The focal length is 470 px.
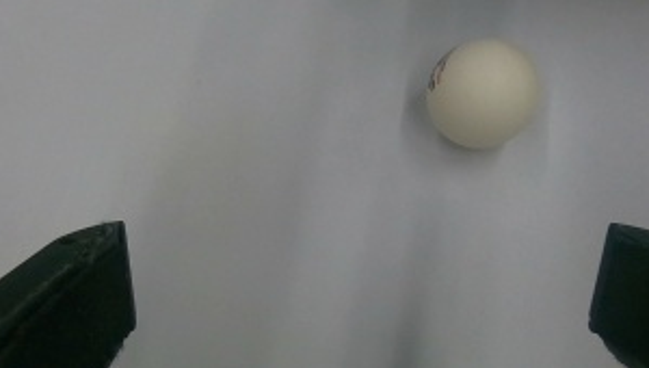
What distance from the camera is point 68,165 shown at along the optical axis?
0.721 feet

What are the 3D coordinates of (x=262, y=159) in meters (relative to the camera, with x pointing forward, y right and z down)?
(0.206, -0.027, -0.011)

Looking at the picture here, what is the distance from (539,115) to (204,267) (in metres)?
0.152

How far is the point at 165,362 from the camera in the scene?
17.8 centimetres

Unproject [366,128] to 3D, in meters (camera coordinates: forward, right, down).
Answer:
(0.205, 0.018, -0.024)

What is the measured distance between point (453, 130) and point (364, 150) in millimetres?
40

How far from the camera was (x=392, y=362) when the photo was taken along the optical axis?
0.167 metres

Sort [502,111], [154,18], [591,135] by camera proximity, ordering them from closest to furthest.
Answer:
[502,111], [591,135], [154,18]

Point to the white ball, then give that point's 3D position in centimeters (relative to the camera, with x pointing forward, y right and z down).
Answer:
(483, 94), at (16.3, 5.4, -3.1)

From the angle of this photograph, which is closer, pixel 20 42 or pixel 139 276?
pixel 139 276

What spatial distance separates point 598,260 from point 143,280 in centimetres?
17.7

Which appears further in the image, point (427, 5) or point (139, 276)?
point (427, 5)

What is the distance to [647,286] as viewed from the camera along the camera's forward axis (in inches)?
3.11

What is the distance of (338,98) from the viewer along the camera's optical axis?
213mm

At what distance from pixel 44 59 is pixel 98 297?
0.225m

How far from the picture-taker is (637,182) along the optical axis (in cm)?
18.0

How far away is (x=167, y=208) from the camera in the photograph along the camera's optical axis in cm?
20.4

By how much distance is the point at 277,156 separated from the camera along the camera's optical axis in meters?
0.206
